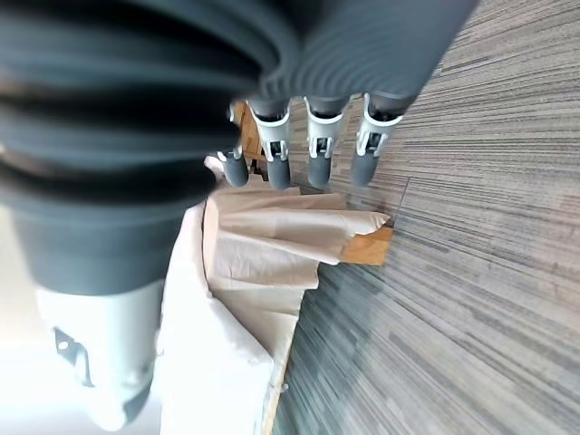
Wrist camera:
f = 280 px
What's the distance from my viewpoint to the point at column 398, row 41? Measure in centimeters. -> 7.0 centimeters
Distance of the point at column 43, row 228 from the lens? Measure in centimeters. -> 6.6 centimeters
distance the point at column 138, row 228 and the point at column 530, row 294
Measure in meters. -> 0.743 meters
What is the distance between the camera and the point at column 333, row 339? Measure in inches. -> 44.1 inches
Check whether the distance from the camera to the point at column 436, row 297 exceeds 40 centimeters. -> Yes
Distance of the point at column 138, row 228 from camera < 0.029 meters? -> No
